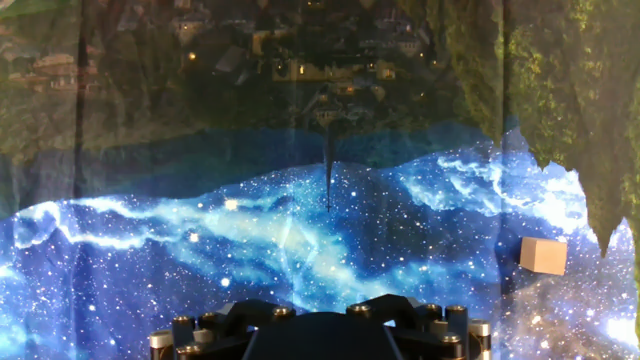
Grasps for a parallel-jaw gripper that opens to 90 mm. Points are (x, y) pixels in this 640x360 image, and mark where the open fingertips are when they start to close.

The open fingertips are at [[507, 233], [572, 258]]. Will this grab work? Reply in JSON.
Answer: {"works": true}

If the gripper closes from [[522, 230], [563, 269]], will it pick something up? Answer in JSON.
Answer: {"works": true}

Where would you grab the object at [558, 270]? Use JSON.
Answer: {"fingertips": [[500, 250], [574, 246]]}

